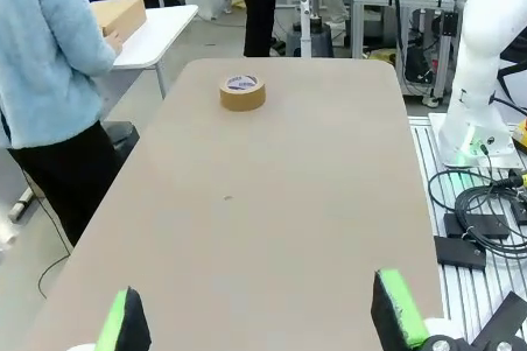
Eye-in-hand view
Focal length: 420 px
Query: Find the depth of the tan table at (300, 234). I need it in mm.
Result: 670mm
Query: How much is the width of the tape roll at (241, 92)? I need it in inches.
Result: 4.1in
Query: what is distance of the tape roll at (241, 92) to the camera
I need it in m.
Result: 0.960m
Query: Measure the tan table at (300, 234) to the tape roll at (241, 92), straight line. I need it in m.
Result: 0.412m
